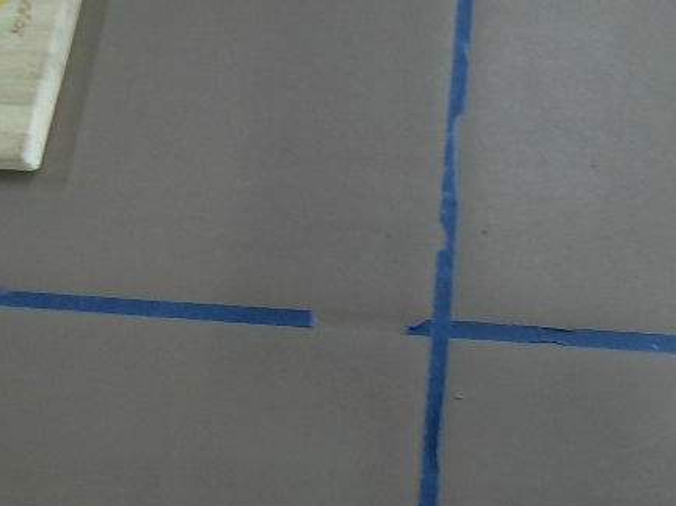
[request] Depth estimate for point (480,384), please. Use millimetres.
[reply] It's about 383 mm away.
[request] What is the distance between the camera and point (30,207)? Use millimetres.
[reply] Point (30,207) sits about 459 mm away.
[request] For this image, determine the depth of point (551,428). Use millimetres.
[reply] 369 mm from the camera.
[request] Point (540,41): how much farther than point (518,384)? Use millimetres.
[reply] Close to 66 mm.
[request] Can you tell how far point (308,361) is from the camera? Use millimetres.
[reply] I'd estimate 401 mm.
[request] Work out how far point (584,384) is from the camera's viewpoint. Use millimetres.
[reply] Maybe 374 mm.
